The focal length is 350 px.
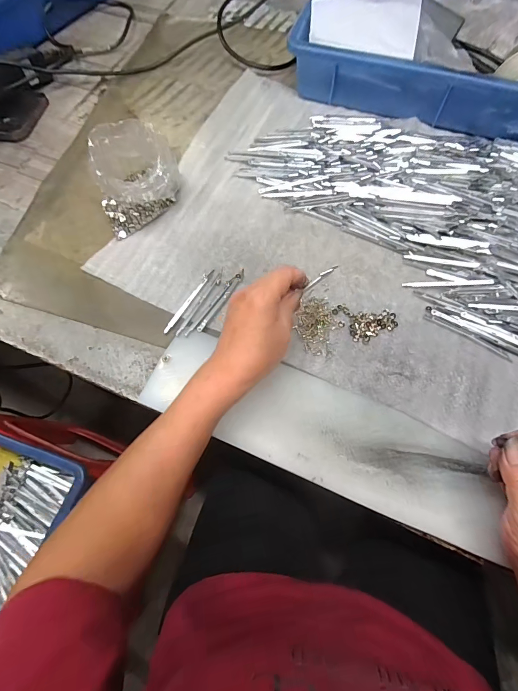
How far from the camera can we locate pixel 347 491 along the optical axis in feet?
1.022

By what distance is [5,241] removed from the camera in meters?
0.430

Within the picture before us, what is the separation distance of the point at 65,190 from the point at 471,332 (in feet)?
1.718

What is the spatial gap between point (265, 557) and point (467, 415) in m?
0.257

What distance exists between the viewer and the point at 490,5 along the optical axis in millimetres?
444

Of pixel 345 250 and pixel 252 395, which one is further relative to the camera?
pixel 345 250

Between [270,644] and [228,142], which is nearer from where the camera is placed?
[270,644]

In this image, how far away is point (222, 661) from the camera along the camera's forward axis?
22.2 centimetres

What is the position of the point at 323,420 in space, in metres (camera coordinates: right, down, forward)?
(0.062, 0.072, 0.335)

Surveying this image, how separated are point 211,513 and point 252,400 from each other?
14.2cm

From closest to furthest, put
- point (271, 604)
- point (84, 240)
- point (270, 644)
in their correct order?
point (270, 644)
point (271, 604)
point (84, 240)

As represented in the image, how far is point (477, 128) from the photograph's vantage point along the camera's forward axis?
0.475 meters

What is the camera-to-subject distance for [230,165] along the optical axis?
473 mm

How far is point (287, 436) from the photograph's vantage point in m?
0.331

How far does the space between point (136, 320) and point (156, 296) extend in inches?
1.39

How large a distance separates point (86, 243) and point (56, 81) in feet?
1.026

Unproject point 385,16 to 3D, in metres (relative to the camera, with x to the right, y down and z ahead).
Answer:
(0.154, -0.401, 0.425)

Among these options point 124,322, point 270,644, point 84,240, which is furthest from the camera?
point 84,240

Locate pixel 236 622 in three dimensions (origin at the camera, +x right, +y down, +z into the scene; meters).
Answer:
(-0.017, 0.207, 0.261)

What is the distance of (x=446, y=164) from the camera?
0.422 metres

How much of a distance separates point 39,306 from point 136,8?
0.574 meters

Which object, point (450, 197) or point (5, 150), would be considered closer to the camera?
point (450, 197)

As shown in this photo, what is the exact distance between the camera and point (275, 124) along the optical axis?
49.8cm
